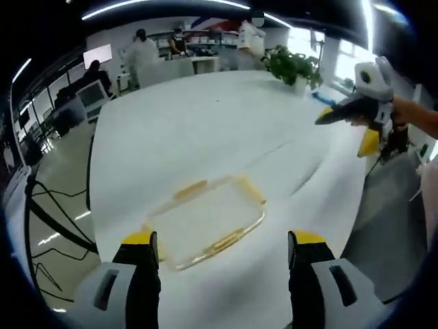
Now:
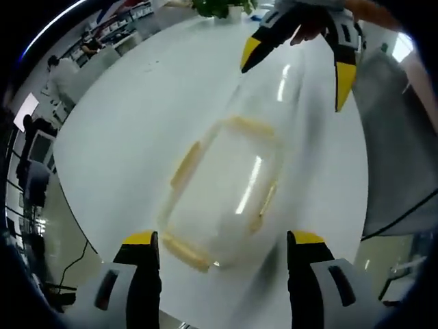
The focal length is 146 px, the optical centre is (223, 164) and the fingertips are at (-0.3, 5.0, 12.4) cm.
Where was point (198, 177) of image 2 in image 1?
[192, 203]
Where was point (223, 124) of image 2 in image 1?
[232, 179]
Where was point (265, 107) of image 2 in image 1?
[273, 180]
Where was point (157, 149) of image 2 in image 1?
[178, 168]
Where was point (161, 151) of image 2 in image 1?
[180, 172]
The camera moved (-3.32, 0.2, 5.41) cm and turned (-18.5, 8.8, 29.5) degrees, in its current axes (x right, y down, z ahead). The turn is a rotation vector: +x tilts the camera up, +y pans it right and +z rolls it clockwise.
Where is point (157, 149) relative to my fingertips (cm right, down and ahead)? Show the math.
Same point in image 1: (178, 168)
Lens distortion: small
Corrected for the turn = (178, 168) rotated by (18.5, -8.8, -29.5) degrees = (148, 151)
Shift in x = 148 − 157 = -9 px, too small to triangulate
Estimated depth ≈ 20.9 cm
Right of the camera ≈ -10.2 cm
Down from the camera ≈ -2.2 cm
Offset = (right, down, depth) − fingertips = (-10.2, -2.2, 20.9) − (-0.3, 5.0, 12.4) = (-9.9, -7.2, 8.5) cm
Would the fingertips close on that exact spot? no
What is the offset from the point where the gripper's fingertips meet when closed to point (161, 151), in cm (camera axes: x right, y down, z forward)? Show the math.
Same point in image 1: (180, 172)
Lens distortion: small
Corrected for the turn = (180, 172) rotated by (18.5, -8.8, -29.5) degrees = (153, 153)
Shift in x = 153 − 161 = -8 px, too small to triangulate
Estimated depth ≈ 20.7 cm
Right of the camera ≈ -9.4 cm
Down from the camera ≈ -1.9 cm
Offset = (right, down, depth) − fingertips = (-9.4, -1.9, 20.7) − (-0.3, 5.0, 12.4) = (-9.1, -6.9, 8.3) cm
Would the fingertips close on that exact spot? no
